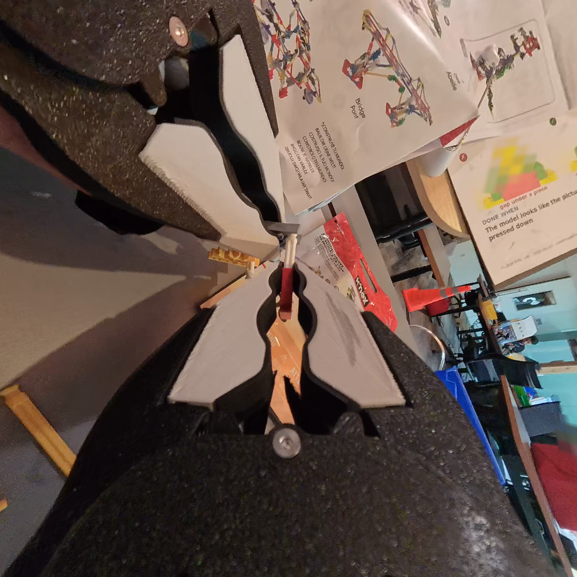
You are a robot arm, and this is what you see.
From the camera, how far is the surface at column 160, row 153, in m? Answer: 0.073m
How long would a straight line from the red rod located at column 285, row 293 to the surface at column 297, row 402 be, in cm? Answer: 13.3cm
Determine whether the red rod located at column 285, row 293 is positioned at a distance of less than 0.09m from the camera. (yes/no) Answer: no
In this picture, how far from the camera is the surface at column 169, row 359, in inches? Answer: 2.9in
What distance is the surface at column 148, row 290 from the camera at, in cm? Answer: 16.4cm
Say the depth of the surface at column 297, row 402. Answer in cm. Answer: 21.5cm
